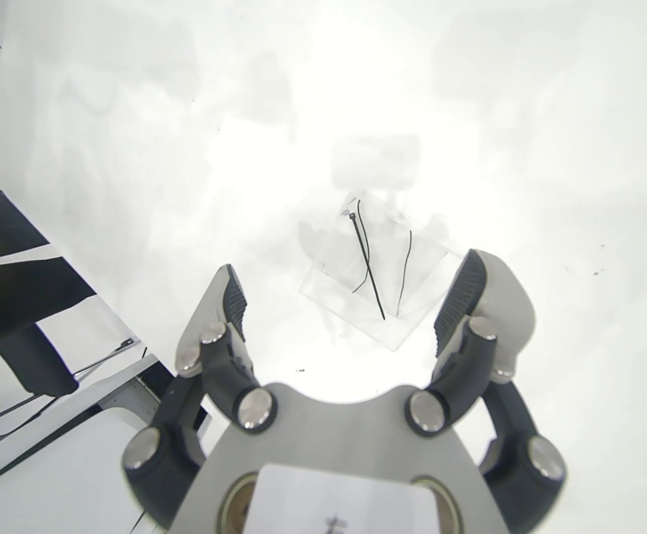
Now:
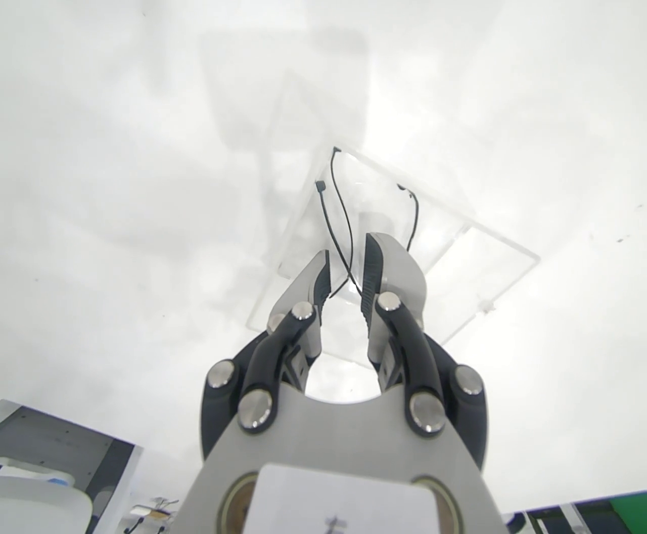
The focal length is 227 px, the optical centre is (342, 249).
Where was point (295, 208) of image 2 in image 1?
[336, 231]
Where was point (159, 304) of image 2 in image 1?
[248, 283]
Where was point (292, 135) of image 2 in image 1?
[339, 191]
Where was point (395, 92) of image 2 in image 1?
[395, 173]
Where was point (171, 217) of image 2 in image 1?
[269, 230]
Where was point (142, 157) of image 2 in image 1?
[265, 199]
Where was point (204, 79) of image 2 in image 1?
[302, 165]
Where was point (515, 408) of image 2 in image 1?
hidden
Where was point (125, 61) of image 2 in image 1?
[270, 158]
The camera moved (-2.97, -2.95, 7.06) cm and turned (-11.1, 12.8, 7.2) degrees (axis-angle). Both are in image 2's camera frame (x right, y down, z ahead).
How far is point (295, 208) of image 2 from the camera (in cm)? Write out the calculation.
In image 1: (336, 231)
Lens distortion: small
Without the rotation = (336, 231) rotated by (11.1, -12.8, -7.2) degrees = (278, 188)
Shift in y = 188 - 208 = -20 px
Pixels from centre = 188 - 249 = -61 px
Depth = (focal length * move down - pixels from centre * move ahead) / shift = (227 * (-2.95) - (-61) * 7.06) / (-20) = (-669.65 - (-430.66)) / (-20) = -238.99 / (-20) = 11.9 cm
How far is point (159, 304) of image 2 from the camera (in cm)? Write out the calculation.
In image 1: (248, 283)
Lens distortion: small
Without the rotation = (248, 283) rotated by (11.1, -12.8, -7.2) degrees = (187, 256)
Shift in y = 256 - 304 = -48 px
Pixels from centre = 256 - 249 = 7 px
Depth = (focal length * move down - pixels from centre * move ahead) / shift = (227 * (-2.95) - 7 * 7.06) / (-48) = (-669.65 - 49.42) / (-48) = -719.07 / (-48) = 15.0 cm
